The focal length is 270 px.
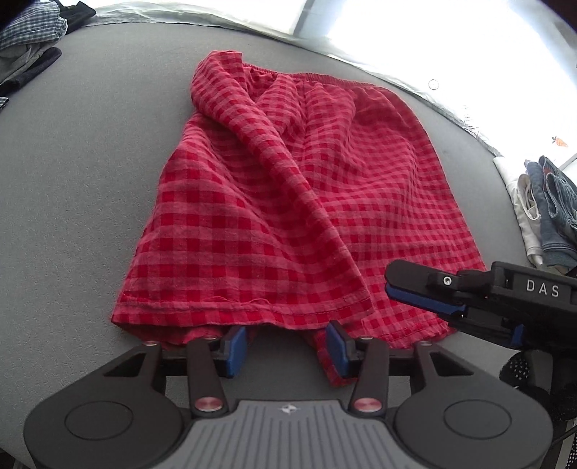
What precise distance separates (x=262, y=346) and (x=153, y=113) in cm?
26.8

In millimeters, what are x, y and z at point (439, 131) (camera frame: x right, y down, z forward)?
(312, -271, 442)

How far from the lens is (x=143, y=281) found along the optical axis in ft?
0.472

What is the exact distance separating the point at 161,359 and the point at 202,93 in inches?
9.54

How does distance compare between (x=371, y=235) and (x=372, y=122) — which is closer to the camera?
(x=371, y=235)

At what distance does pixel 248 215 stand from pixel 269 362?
100 millimetres

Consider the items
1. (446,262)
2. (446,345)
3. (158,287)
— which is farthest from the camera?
(446,262)

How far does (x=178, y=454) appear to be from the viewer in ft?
0.139

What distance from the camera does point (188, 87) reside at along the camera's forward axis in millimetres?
272

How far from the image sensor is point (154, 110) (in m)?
0.241

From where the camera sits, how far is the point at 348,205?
0.777ft

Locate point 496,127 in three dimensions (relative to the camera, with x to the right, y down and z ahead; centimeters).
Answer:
(56.1, -36.6, 49.1)

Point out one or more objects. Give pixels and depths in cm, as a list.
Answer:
- grey table (90,162): 19.3 cm
- red checked garment (289,198): 18.6 cm

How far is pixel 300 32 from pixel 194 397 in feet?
2.027

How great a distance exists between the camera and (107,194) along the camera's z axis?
0.188m

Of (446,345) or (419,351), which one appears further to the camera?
(446,345)

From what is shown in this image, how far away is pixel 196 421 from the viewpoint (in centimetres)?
5.4

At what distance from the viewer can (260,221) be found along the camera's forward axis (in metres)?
0.171
